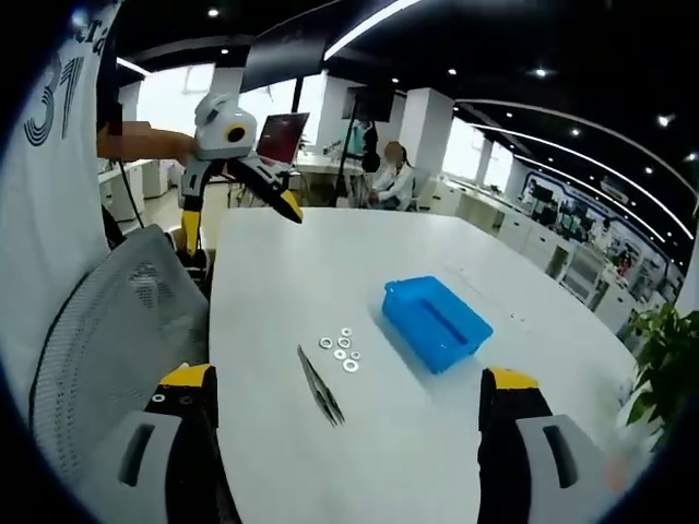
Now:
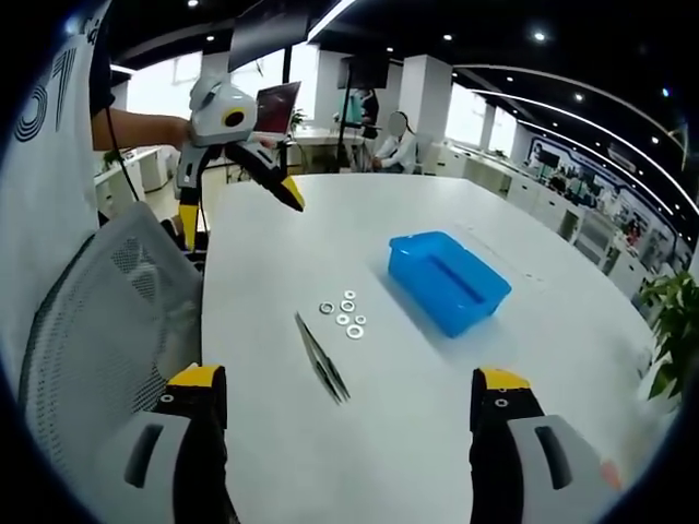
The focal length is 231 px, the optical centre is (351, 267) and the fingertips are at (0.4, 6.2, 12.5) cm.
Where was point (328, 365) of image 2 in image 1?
[327, 394]
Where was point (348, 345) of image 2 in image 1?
[345, 378]
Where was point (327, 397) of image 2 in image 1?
[325, 423]
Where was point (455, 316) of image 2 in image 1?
[440, 355]
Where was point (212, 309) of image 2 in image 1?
[218, 335]
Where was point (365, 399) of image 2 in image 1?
[359, 425]
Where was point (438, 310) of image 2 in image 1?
[425, 349]
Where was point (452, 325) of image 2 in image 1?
[437, 363]
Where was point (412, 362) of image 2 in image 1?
[400, 395]
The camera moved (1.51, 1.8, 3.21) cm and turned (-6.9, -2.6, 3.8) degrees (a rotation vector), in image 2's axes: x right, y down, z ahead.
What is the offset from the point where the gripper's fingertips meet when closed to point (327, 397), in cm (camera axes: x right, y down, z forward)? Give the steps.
In image 1: (325, 423)
Lens distortion: large, but it mostly cancels out here
With the camera's turn undone = (325, 423) rotated by (6.9, 2.6, -3.8) degrees = (346, 386)
Parallax in x = 346 − 327 = 19 px
Pixels from centre = 346 − 351 = -5 px
Depth = (focal length × move right − pixels from centre × move ahead) ÷ parallax = (231 × 1.51 − (-5) × 3.21) ÷ 19 = (348.81 − (-16.05)) ÷ 19 = 364.86 ÷ 19 = 19.2 cm
Right of the camera ≈ -2.3 cm
Down from the camera ≈ 12.3 cm
Offset = (right, down, depth) − fingertips = (-2.3, 12.3, 19.2) − (0.4, 6.2, 12.5) = (-2.7, 6.1, 6.7) cm
Is that point where the fingertips would close? no
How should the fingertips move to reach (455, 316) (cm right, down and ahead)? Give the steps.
In image 1: (440, 355)
Lens distortion: small
With the camera's turn undone = (440, 355) rotated by (6.9, 2.6, -3.8) degrees = (453, 320)
Parallax in y = 320 − 316 = 4 px, too small to triangulate
Depth by eye ≈ 25.0 cm
Right of the camera ≈ 12.4 cm
Down from the camera ≈ 5.8 cm
Offset = (right, down, depth) − fingertips = (12.4, 5.8, 25.0) − (0.4, 6.2, 12.5) = (12.0, -0.4, 12.5) cm
Is that point where the fingertips would close? no
